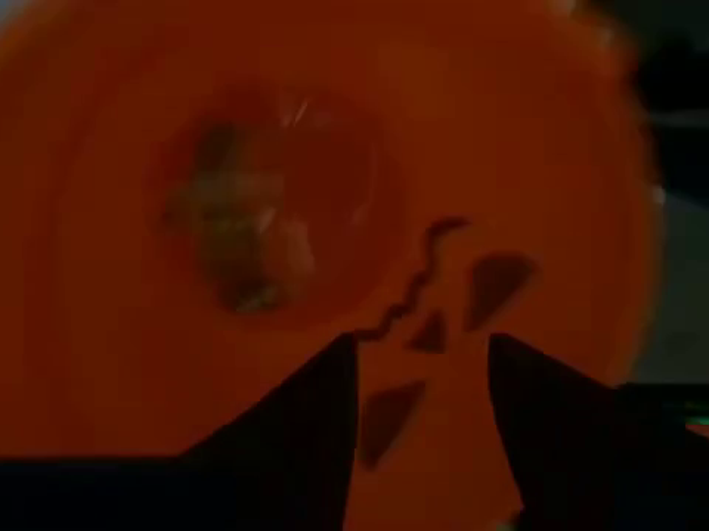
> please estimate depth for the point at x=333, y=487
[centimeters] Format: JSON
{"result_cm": 7.7}
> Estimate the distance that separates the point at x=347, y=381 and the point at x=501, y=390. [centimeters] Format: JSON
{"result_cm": 3.0}
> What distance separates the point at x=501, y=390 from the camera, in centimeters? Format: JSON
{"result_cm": 9.0}
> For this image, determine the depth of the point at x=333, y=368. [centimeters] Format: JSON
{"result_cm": 8.2}
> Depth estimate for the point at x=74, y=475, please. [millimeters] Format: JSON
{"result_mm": 36}
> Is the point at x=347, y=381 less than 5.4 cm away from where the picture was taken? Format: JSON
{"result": false}
